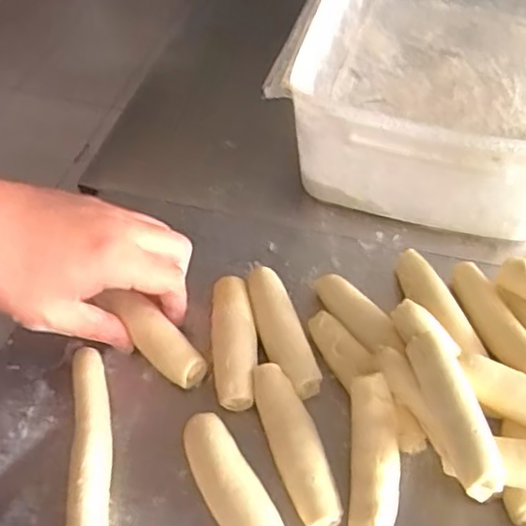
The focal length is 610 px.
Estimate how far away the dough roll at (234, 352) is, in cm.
43.2
